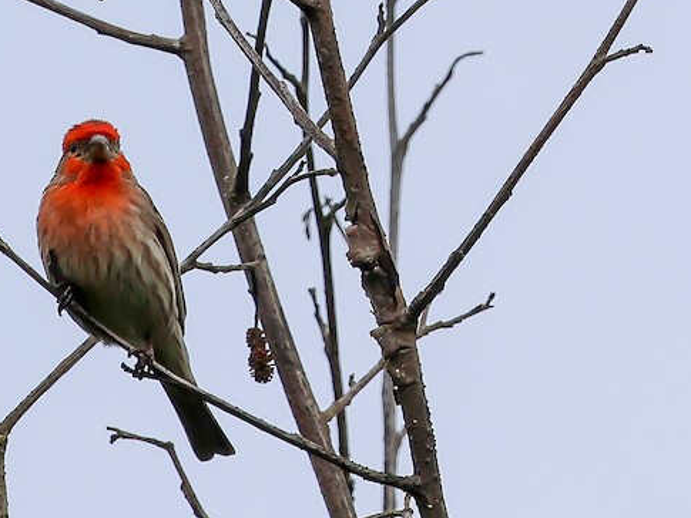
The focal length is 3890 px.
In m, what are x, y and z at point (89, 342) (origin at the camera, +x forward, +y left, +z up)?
(9.43, 0.62, -0.20)

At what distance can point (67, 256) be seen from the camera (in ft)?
49.7

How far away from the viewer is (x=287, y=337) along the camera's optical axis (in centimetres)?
1186

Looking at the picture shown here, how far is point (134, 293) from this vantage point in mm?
15183

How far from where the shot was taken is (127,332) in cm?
1563

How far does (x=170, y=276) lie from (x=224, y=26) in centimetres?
672

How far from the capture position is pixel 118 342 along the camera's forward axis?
9198 millimetres

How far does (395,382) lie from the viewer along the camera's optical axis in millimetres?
7347

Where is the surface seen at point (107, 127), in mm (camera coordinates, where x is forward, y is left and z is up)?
(15617, 955, 529)

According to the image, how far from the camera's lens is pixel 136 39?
11.7 m

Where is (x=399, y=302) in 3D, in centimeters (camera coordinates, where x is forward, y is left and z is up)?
(744, -10, -8)

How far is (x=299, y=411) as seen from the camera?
11.3m

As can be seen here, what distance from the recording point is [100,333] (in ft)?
31.8

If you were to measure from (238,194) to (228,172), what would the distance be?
1073mm
